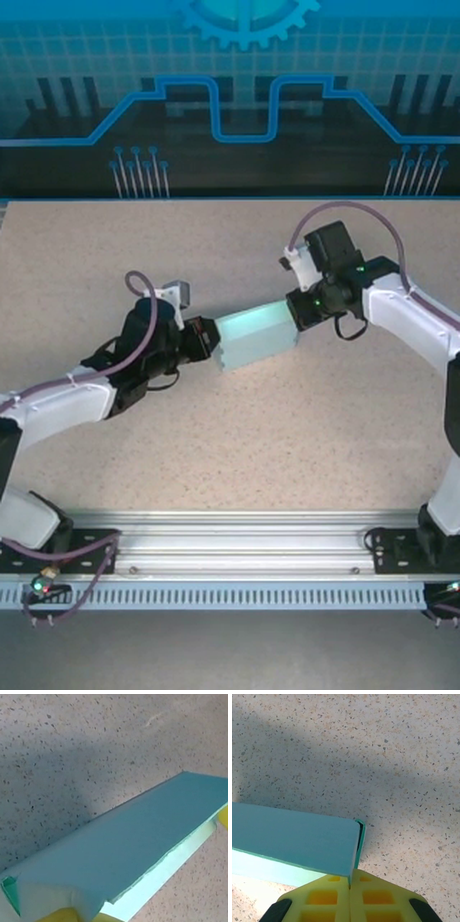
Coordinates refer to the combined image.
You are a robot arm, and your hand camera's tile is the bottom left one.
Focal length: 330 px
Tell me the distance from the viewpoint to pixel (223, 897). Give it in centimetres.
Approximately 40.4 cm.
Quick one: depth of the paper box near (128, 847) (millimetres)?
Approximately 120 mm.
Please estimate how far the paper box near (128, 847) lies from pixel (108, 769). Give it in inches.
Approximately 8.4 in.
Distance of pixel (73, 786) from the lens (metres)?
Approximately 0.284 m.
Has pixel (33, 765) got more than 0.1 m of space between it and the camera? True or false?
True.
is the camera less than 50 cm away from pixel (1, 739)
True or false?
True.
